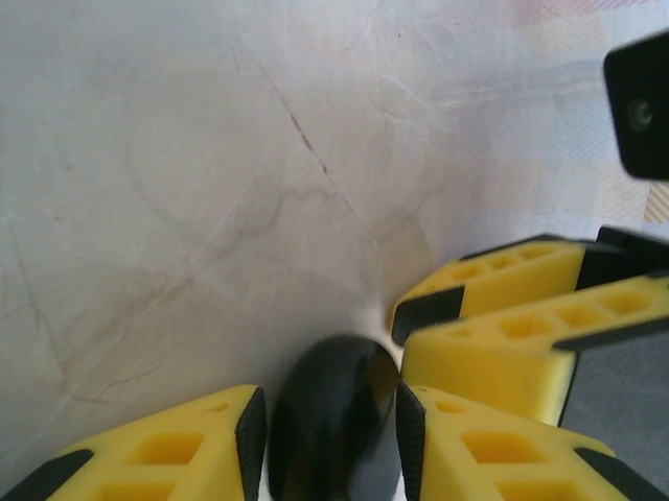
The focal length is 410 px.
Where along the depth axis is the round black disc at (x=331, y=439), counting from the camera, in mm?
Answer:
84 mm
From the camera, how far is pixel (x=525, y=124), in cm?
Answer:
19.2 cm
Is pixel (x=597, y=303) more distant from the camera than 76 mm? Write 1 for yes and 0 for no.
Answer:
1
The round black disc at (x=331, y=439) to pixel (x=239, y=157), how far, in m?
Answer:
0.061 m
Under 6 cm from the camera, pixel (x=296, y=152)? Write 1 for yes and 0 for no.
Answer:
0
